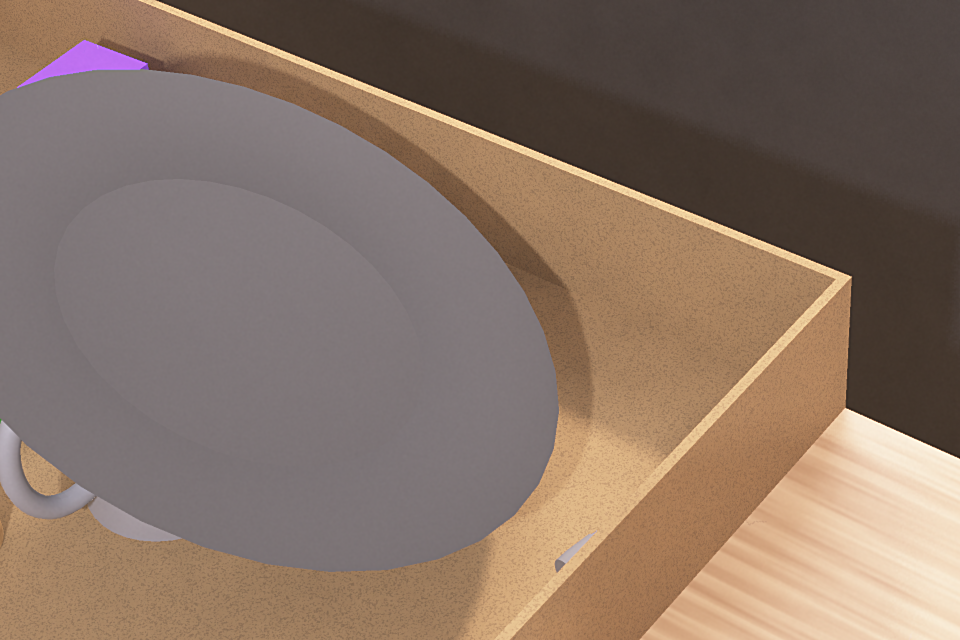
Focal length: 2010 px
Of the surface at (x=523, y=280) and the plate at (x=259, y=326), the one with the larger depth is the surface at (x=523, y=280).
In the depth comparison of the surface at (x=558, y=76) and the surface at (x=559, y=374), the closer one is the surface at (x=559, y=374).
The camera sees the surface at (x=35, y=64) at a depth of 113.5 cm.
